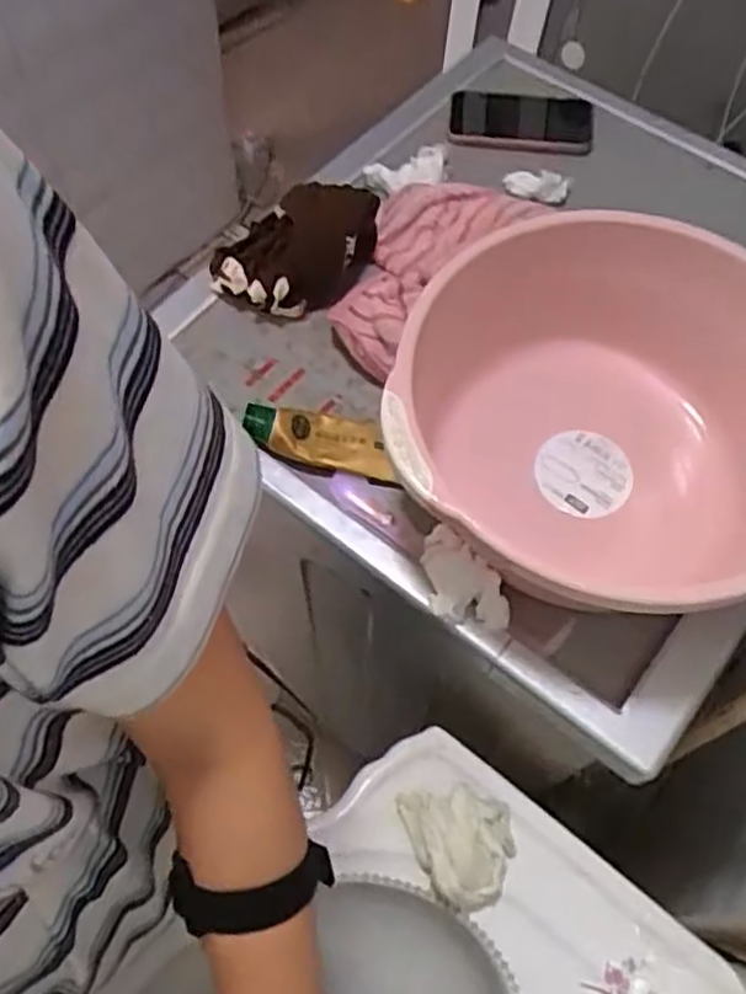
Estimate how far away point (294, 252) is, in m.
0.674
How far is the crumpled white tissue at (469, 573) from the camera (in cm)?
58.2
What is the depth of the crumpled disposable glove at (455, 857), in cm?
61.5
